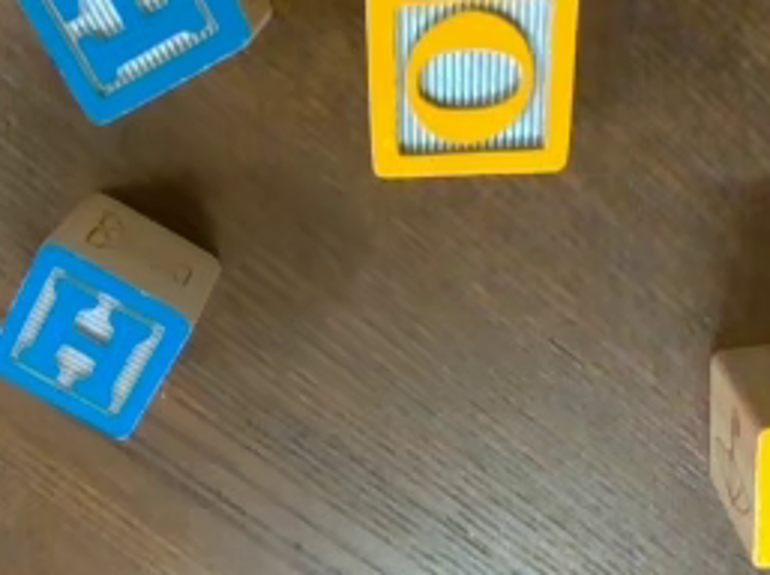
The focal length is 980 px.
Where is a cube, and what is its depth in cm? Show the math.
Position in the image: (468, 13)
Opposite edges: (371, 67), (574, 59)
Apparent size = √((574 − 371)² + (67 − 59)²) = 203 px
Physical size ≈ 2.9 cm
Distance from the camera = focal length × physical size ÷ apparent size = 980 × 2.9 ÷ 203 = 14.0 cm
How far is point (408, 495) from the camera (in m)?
0.216
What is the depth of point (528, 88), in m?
0.144
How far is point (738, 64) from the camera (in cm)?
16.6
